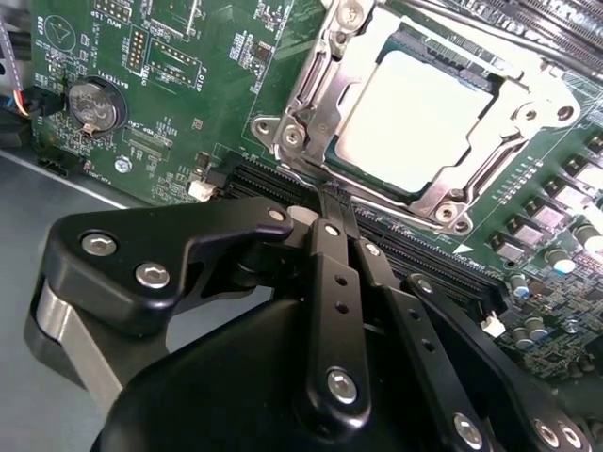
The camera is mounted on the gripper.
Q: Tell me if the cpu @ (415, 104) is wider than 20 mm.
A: yep
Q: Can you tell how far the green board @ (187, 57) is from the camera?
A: I'd estimate 14 cm.
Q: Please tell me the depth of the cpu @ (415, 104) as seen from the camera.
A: Maybe 13 cm.
